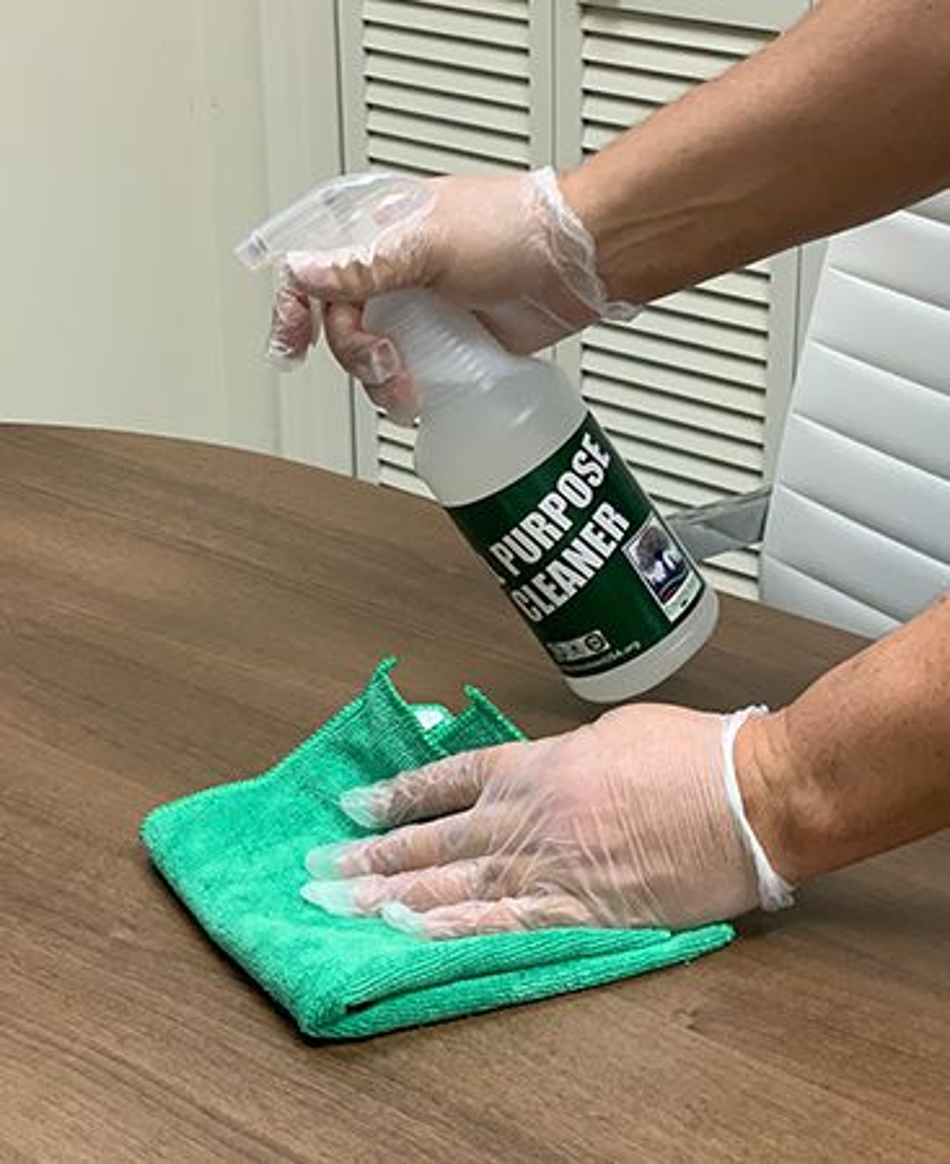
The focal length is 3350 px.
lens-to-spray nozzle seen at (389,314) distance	1.47 m
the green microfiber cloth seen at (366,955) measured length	0.22 m
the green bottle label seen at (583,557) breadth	0.07 m
